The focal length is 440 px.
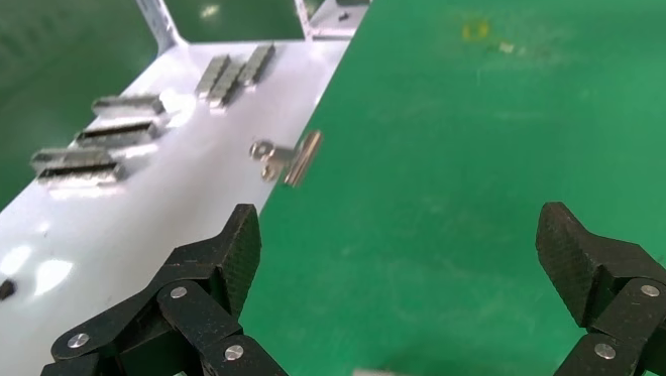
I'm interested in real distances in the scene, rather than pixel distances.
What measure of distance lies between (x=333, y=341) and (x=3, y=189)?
89.12 inches

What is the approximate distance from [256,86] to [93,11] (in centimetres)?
268.3

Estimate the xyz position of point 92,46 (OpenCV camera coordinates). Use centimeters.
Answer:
(-142.3, -84.1, 270.6)

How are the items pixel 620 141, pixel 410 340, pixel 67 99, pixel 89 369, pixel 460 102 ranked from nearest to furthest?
1. pixel 89 369
2. pixel 410 340
3. pixel 620 141
4. pixel 460 102
5. pixel 67 99

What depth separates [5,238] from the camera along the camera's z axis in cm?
60.9

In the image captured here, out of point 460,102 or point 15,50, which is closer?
point 460,102

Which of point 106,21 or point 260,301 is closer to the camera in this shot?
point 260,301

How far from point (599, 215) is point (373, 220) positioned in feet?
0.573

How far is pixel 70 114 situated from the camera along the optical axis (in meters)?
2.347

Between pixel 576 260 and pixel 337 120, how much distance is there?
0.361 m

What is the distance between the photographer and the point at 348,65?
1.768 feet

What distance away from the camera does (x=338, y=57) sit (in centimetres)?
78.1

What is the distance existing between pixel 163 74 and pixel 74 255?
1.405 ft

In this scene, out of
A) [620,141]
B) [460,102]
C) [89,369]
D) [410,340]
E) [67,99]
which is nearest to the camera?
[89,369]

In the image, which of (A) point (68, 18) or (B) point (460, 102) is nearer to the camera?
(B) point (460, 102)

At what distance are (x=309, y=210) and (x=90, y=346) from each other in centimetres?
29.1

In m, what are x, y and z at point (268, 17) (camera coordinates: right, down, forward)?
(-0.367, -0.994, 2.583)

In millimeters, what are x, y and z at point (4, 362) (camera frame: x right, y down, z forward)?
(-332, 177, 469)

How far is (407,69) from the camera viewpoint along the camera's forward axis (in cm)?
51.0

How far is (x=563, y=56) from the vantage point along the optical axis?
0.469 meters

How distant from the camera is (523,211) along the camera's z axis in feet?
1.104

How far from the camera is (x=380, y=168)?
1.318 feet

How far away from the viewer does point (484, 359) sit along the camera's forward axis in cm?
26.4
